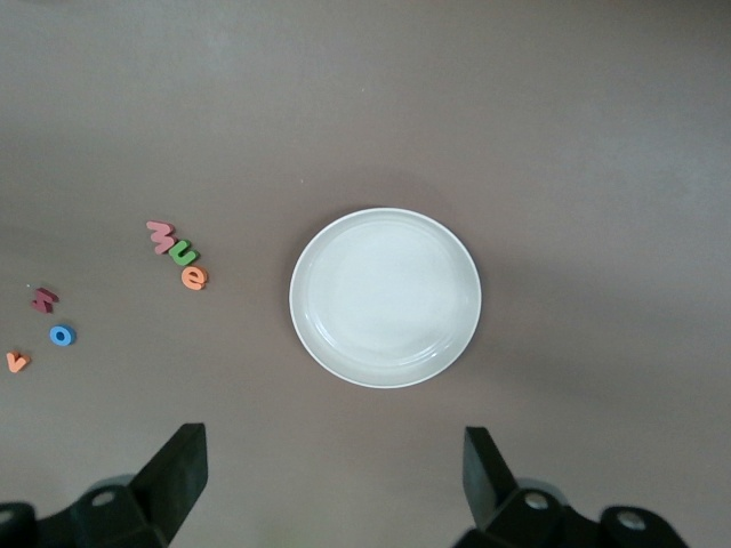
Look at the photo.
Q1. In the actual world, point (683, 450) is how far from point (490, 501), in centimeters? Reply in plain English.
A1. Point (683, 450) and point (490, 501) are 54.4 cm apart.

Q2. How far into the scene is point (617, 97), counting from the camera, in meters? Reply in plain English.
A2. Measured from the camera, point (617, 97) is 0.417 m away.

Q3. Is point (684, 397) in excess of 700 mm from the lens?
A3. Nope

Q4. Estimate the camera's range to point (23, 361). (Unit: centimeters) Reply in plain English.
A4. Point (23, 361) has a depth from the camera of 52.6 cm.

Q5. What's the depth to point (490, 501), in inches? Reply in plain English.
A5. The range from the camera to point (490, 501) is 4.6 in.

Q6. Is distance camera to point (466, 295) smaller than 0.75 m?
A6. Yep

